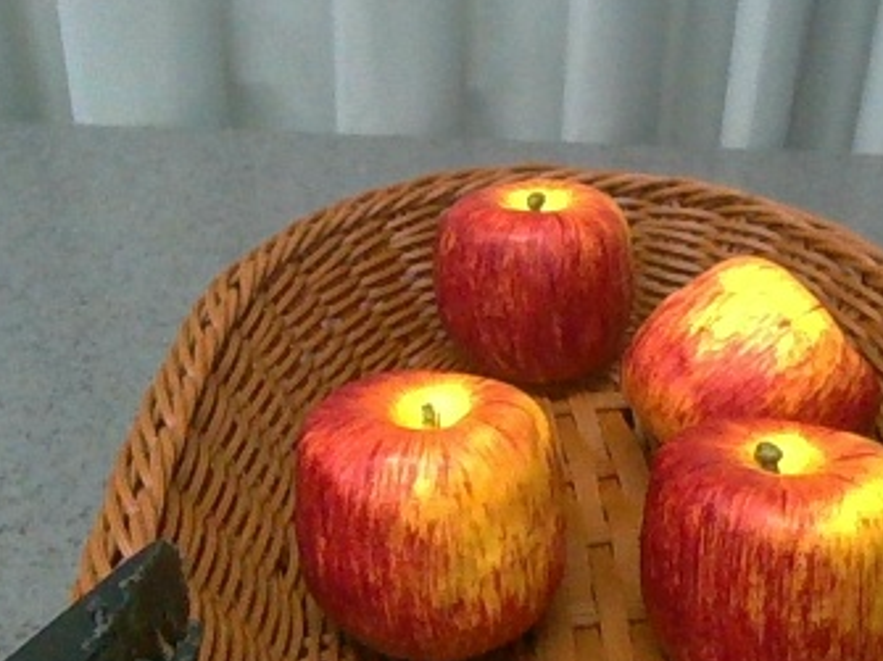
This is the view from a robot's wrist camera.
[request] From the wrist cam's point of view, where is the apple @ column 781, row 525 relative to the gripper's aim, horizontally and vertically, in m? Reply in plain English.
[reply] To center the apple @ column 781, row 525 on the tool axis, the gripper moves 0.048 m right and 0.083 m down.
[request] What's the approach-axis offset to the apple @ column 781, row 525 from the fingertips, in m? Reply in plain English.
[reply] Along the gripper's pointing direction, the apple @ column 781, row 525 lies ahead of the fingertips by 0.096 m.
